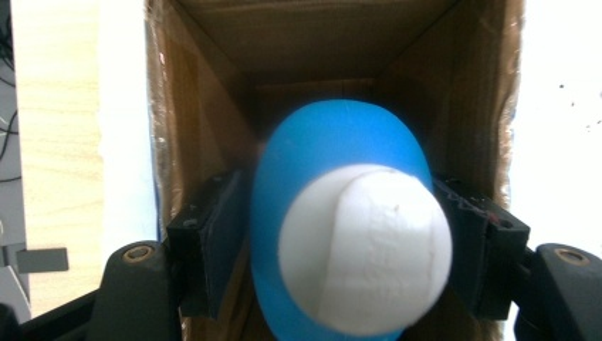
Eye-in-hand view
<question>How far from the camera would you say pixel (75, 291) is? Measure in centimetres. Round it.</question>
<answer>Around 28 cm.</answer>
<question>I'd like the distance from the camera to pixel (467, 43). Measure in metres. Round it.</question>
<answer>Around 0.10 m.</answer>
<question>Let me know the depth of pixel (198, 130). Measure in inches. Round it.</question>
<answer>Around 4 in.</answer>
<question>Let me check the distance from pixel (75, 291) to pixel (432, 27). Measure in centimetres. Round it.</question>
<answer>Around 35 cm.</answer>
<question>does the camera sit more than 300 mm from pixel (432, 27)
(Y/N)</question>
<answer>N.</answer>
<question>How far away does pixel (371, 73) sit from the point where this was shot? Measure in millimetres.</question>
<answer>Around 211 mm.</answer>
